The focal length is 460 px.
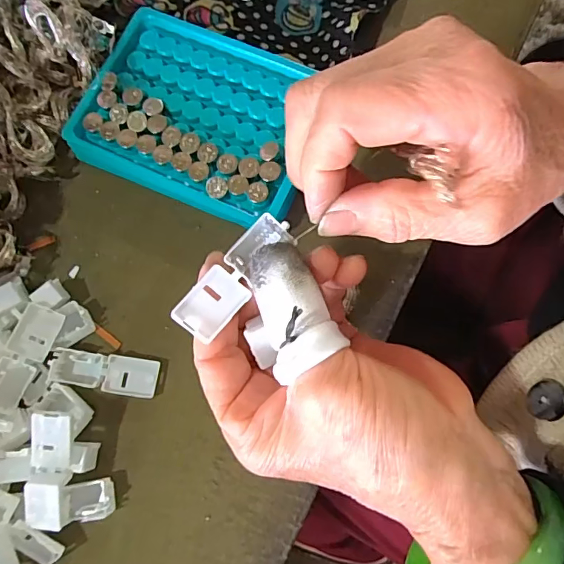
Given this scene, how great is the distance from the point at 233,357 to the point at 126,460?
0.340 ft

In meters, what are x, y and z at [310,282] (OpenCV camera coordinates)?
(0.010, 0.000, 0.170)

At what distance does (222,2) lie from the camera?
0.290 metres

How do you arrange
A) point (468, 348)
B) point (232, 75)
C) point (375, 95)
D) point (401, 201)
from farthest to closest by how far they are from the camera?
point (468, 348), point (232, 75), point (401, 201), point (375, 95)

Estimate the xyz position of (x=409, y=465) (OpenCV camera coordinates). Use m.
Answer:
(0.042, 0.060, 0.151)

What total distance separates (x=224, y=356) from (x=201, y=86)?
0.165 m

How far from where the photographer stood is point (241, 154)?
0.827 feet

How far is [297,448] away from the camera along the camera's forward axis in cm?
16.8

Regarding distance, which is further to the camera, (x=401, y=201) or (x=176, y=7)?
(x=176, y=7)

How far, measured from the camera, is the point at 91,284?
263 mm

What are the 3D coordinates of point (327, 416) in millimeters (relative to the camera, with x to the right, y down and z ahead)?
(15, 45, 153)

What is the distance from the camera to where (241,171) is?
245 mm

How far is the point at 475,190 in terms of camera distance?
0.509 ft

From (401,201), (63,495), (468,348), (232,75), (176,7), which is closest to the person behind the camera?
(401,201)

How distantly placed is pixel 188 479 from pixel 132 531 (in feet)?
0.119

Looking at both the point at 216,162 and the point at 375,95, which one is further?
the point at 216,162

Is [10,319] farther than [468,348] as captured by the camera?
No

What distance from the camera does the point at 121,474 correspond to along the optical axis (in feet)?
0.784

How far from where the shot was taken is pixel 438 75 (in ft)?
0.442

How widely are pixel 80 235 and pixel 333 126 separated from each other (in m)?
0.187

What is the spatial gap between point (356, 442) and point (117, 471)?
14.9 cm

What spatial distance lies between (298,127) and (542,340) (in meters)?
0.187

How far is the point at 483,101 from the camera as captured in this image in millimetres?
133
